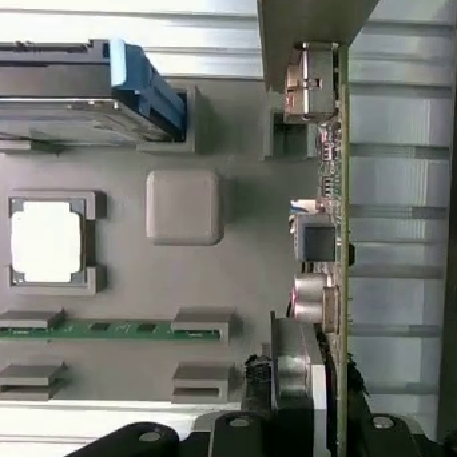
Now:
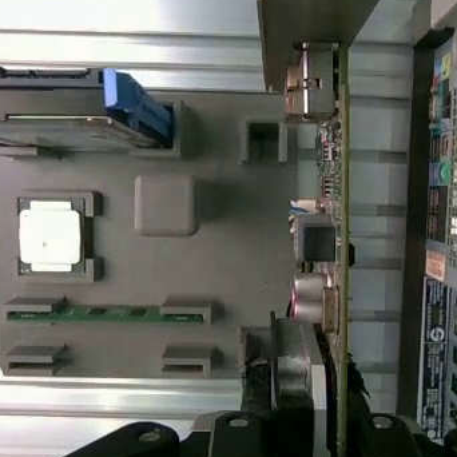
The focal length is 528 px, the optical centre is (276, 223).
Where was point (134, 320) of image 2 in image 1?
[141, 336]
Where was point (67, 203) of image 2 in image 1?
[65, 205]
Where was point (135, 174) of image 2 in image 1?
[145, 171]
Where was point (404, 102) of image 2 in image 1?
[445, 90]
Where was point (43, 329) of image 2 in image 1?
[38, 347]
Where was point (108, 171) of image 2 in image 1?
[112, 168]
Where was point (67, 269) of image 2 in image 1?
[65, 279]
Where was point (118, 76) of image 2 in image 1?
[127, 49]
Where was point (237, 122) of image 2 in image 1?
[258, 112]
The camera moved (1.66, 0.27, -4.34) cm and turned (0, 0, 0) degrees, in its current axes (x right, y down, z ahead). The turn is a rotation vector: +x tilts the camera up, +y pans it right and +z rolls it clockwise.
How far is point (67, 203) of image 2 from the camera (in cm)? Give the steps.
Same point in image 1: (65, 205)
Lens distortion: small
Corrected for the turn = (65, 205) rotated by (0, 0, 0) degrees = (65, 205)
Disparity in x = 65 − 67 = -2 px, too small to triangulate
Estimated depth ≈ 36.9 cm
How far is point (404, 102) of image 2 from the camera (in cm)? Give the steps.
Same point in image 1: (445, 90)
Lens distortion: small
Corrected for the turn = (445, 90) rotated by (0, 0, 0) degrees = (445, 90)
Disparity in x = 445 − 404 = 41 px
Pixels from centre = 445 − 276 = 169 px
Depth = (focal length × move right − pixels from centre × move ahead) / disparity = (528 × 1.66 − 169 × (-4.34)) / 41 = (876.48 − (-733.46)) / 41 = 1609.94 / 41 = 39.3 cm
